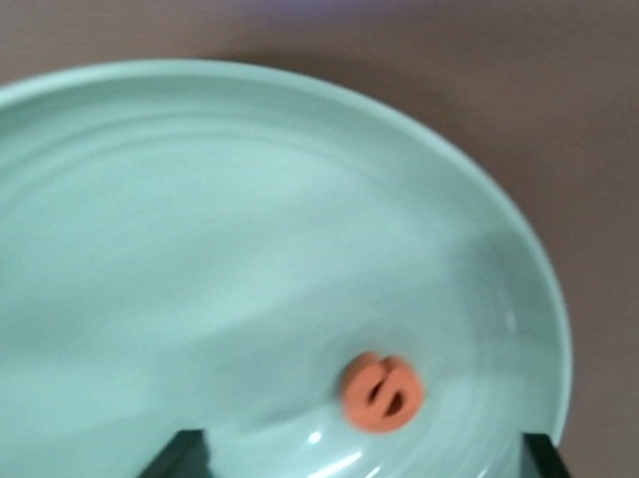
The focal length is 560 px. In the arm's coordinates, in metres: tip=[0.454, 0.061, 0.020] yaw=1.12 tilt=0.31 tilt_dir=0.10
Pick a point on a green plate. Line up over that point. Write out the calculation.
Green plate: pixel (178, 239)
Where the gripper would land: (363, 420)
Error right in the image ≈ -0.047 m
Error up in the image ≈ 0.063 m
Image right, in the arm's axes = (cos(yaw), sin(yaw)) = (cos(1.12), sin(1.12)) = (0.436, 0.900)
Image up, in the arm's axes = (-sin(yaw), cos(yaw)) = (-0.900, 0.436)
Move = error right × image right + error up × image up = -0.047 × (0.436, 0.900) + 0.063 × (-0.900, 0.436) = (-0.077, -0.015) m
New position = tip + move = (0.454, 0.061) + (-0.077, -0.015) = (0.377, 0.046) m
Distance to move = √((-0.077)² + (-0.015)²) = 0.078 m
Lined up already (within 0.02 m)? 0.078 ≥ 0.02, so no
